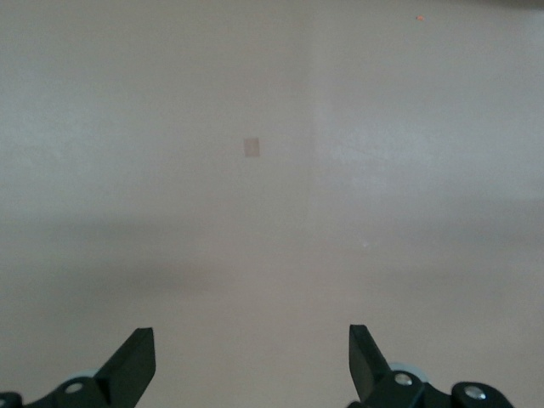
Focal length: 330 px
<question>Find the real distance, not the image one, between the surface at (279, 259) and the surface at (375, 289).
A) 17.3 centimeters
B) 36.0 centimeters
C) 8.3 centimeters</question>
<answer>A)</answer>
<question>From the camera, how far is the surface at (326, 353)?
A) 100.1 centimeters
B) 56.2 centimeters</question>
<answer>B)</answer>
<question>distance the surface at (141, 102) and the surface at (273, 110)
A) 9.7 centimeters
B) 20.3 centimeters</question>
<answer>B)</answer>
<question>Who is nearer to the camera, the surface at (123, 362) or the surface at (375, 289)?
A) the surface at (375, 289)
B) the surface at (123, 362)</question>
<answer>B)</answer>
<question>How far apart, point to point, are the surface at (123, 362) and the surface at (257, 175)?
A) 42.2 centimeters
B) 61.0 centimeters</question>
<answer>A)</answer>
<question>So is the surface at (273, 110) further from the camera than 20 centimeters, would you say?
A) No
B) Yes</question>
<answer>B)</answer>
